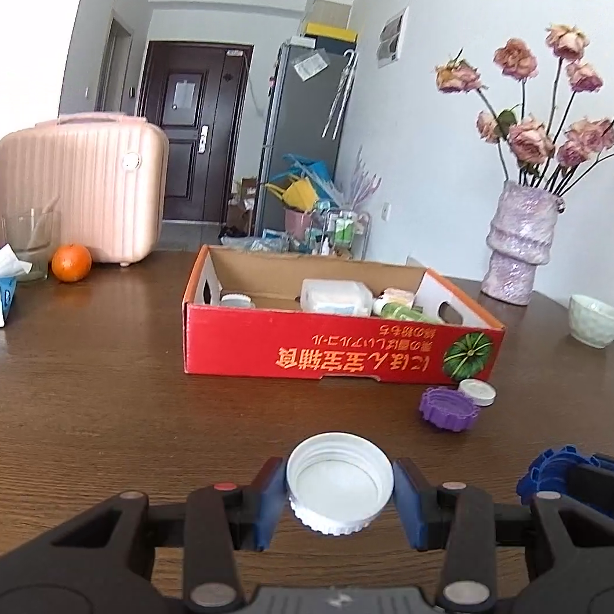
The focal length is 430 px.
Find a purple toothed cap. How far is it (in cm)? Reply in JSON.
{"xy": [446, 407], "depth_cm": 37.0}
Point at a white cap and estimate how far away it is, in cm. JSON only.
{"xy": [339, 478], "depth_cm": 14.8}
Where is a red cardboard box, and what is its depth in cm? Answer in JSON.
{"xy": [275, 339], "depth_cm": 37.8}
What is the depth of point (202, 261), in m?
0.47
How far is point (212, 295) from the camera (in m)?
0.50
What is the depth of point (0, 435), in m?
0.25
